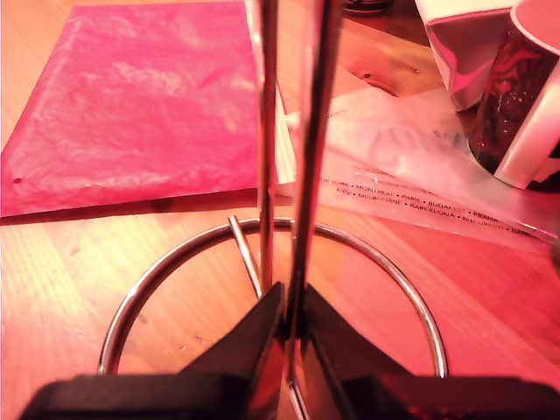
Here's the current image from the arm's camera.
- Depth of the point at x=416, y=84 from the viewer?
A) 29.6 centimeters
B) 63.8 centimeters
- A) 29.6 centimeters
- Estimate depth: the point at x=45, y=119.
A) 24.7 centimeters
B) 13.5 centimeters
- A) 24.7 centimeters
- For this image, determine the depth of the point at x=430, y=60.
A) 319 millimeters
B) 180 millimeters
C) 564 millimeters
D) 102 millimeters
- A) 319 millimeters
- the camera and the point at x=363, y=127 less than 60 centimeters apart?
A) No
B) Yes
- B) Yes
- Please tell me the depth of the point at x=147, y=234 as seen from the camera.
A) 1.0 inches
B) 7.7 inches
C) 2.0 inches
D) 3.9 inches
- B) 7.7 inches
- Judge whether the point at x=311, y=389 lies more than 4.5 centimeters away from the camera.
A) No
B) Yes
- B) Yes
